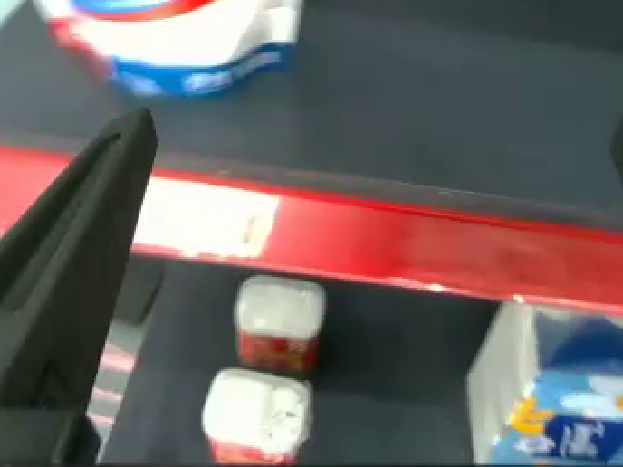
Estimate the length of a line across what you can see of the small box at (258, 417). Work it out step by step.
Actual span ≈ 9.8 cm
Endpoints: (203, 417), (310, 417)
Span in the image = 310 − 203 = 107 px
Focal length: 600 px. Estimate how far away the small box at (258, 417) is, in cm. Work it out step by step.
Depth = focal length × actual span ÷ span in the image = 600 × 9.8 ÷ 107 = 55.0 cm
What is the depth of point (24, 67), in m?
0.32
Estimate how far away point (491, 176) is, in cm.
29.2
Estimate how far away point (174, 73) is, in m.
0.30
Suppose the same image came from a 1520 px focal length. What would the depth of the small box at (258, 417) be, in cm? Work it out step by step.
Depth = focal length × actual span ÷ span in the image = 1520 × 9.8 ÷ 107 = 139.2 cm
